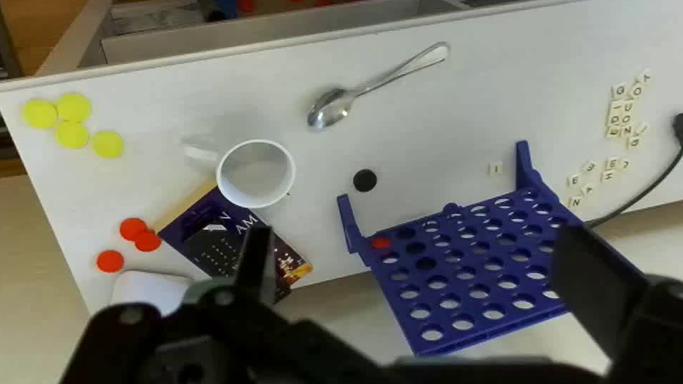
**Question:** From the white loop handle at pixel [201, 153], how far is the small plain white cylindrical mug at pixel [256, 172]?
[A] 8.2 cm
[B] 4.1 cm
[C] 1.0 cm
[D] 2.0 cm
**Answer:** A

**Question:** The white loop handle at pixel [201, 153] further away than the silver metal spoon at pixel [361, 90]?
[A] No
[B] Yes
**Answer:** A

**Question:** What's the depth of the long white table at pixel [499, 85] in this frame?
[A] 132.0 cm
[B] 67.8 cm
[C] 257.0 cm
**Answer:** B

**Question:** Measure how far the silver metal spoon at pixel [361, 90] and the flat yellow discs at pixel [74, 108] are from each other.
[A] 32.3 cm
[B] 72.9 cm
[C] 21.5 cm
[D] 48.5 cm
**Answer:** A

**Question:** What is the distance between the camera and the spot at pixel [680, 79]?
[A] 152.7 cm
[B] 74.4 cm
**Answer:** B

